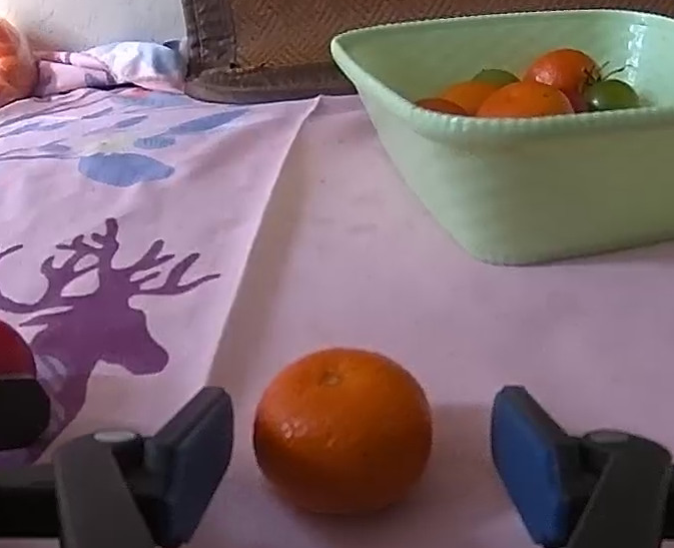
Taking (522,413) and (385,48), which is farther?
(385,48)

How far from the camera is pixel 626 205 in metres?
0.221

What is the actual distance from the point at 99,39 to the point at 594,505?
559mm

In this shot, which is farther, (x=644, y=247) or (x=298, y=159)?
(x=298, y=159)

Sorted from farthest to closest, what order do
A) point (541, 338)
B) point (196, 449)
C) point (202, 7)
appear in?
point (202, 7)
point (541, 338)
point (196, 449)

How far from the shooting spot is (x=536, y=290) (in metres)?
0.222

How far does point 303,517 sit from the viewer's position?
155 millimetres

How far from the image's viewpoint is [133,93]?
50.9 centimetres

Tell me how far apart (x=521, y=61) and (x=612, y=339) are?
0.196 metres

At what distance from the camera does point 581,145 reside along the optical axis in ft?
0.657

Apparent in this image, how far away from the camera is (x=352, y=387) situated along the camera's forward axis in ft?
0.489

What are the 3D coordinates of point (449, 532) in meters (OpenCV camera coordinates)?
(0.023, 0.054, 0.148)

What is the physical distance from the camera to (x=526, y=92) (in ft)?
0.875

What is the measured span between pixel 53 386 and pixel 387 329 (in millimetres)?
97

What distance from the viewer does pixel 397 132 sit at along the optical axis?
246 millimetres

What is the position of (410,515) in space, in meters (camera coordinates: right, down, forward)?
(0.015, 0.052, 0.153)

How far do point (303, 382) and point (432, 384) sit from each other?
0.049 m

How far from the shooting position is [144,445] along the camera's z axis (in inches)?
4.01

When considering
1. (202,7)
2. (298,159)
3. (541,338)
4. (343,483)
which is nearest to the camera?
(343,483)

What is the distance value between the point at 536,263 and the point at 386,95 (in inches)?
2.83

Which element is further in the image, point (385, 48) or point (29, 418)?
point (385, 48)

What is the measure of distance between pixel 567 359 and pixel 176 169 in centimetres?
20.4

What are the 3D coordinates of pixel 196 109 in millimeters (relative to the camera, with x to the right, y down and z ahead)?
(-85, -99, 441)
